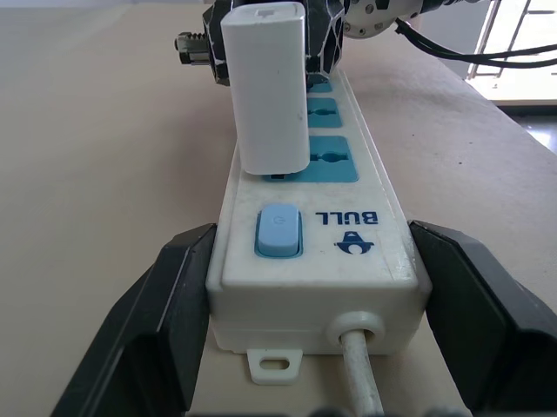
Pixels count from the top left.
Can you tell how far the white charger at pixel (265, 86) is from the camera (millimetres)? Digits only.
96

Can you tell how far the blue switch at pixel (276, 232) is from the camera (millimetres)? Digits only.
94

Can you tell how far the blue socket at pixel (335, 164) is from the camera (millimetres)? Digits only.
124

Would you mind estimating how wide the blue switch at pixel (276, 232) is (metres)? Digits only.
0.012

